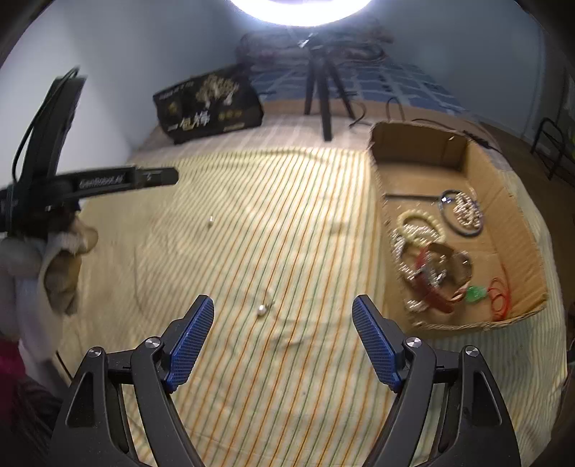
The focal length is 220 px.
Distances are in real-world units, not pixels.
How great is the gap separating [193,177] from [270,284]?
0.249m

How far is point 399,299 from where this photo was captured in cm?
13.0

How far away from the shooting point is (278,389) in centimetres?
15.4

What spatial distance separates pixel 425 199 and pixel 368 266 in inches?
4.93

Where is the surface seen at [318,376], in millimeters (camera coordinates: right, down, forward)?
(30, 113, 155)

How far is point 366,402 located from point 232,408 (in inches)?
4.43

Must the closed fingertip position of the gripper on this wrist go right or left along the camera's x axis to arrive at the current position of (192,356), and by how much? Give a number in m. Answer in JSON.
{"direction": "left", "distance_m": 0.039}

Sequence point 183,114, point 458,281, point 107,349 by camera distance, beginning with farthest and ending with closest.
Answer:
point 183,114 → point 107,349 → point 458,281

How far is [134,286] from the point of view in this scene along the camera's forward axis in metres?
0.239

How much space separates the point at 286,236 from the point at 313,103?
0.405 metres

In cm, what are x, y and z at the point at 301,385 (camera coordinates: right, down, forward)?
(1.5, 12.1, 15.3)

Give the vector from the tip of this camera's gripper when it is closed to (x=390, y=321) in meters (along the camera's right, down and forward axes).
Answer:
(0.046, 0.000, -0.044)

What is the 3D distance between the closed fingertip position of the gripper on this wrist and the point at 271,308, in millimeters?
77

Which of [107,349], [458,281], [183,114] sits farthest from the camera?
[183,114]

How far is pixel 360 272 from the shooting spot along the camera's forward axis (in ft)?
0.664

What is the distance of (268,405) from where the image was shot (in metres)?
0.146

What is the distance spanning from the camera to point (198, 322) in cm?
9.3

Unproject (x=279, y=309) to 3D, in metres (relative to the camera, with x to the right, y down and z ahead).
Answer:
(-0.004, 0.066, 0.198)

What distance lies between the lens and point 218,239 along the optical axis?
0.258m

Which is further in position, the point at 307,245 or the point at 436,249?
the point at 307,245

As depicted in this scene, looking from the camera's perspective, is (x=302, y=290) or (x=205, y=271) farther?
(x=205, y=271)

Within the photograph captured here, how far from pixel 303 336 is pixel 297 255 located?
0.083 metres

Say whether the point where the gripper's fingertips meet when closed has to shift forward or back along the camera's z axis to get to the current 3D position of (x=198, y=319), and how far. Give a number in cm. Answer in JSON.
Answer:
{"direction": "back", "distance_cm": 3.6}

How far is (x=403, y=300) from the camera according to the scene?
12.0cm

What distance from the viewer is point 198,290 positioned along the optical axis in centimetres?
22.2

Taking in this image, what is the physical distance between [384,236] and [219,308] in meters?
0.170

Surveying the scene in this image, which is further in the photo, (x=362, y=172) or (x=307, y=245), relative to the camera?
(x=362, y=172)
